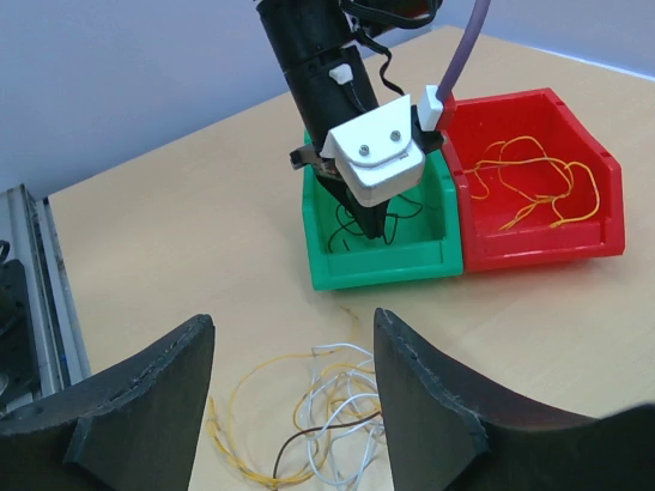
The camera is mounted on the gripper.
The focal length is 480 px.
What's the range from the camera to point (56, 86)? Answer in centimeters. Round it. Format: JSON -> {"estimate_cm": 61}
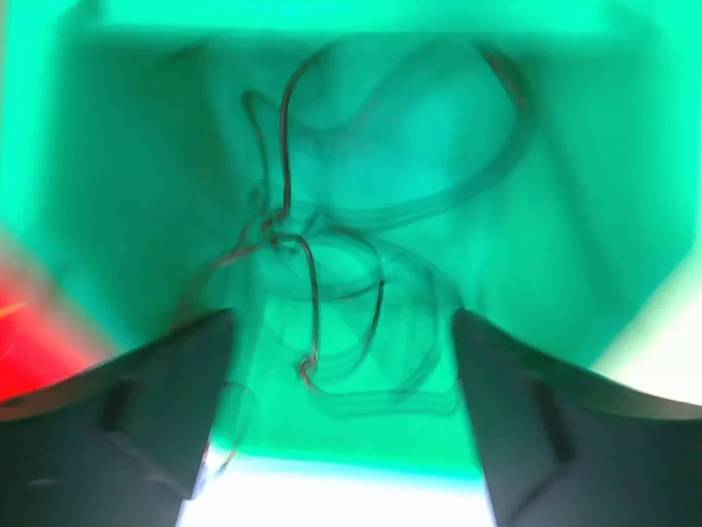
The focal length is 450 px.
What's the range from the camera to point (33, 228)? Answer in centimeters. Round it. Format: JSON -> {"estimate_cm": 9}
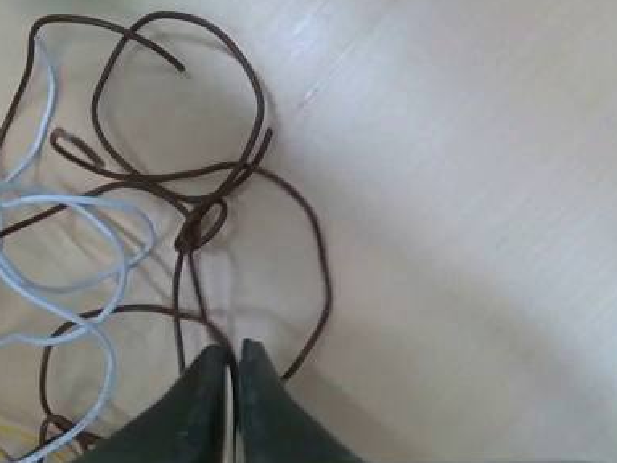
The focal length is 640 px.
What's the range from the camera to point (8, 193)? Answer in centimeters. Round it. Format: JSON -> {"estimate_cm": 19}
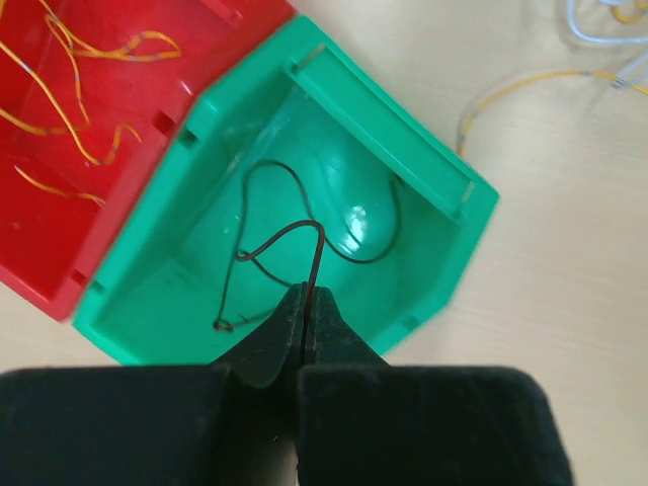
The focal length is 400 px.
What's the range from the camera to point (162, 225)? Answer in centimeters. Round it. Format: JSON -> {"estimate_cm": 18}
